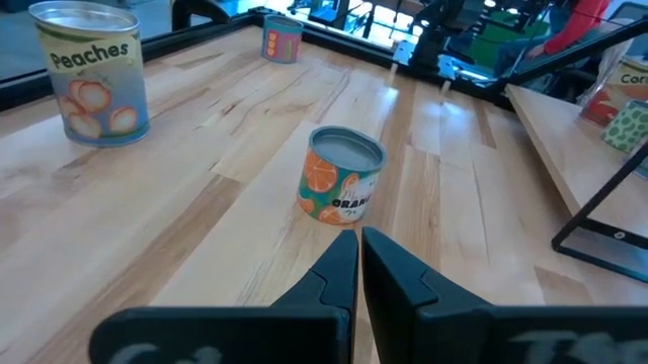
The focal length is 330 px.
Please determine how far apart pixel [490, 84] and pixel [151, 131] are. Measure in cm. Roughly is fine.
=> 61
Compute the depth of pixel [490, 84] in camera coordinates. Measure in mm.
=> 643
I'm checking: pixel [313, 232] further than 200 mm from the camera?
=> yep
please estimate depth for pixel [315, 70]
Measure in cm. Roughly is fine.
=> 56
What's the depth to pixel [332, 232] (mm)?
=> 272
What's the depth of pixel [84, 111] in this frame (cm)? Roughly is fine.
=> 26
